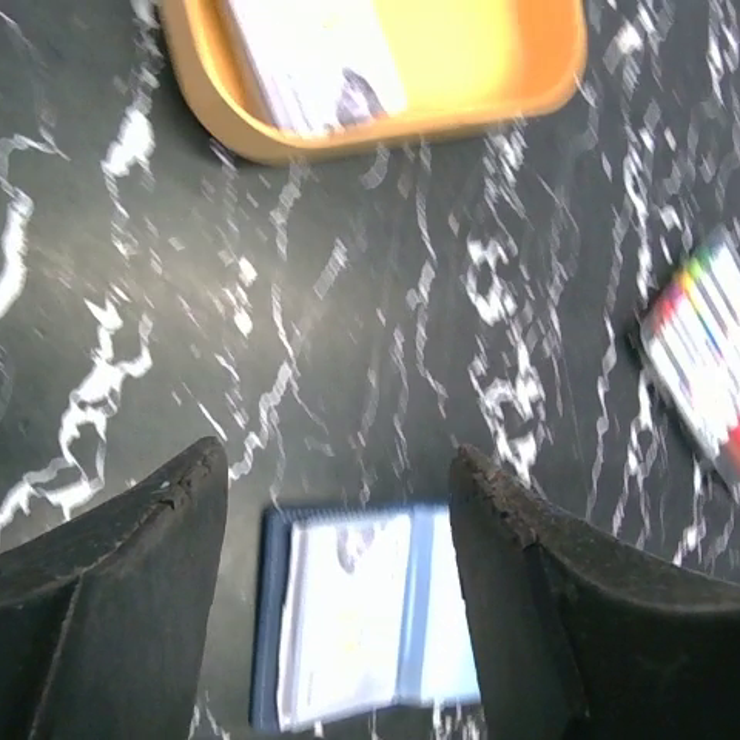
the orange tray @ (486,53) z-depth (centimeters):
33.4
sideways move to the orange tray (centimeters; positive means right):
+7.3
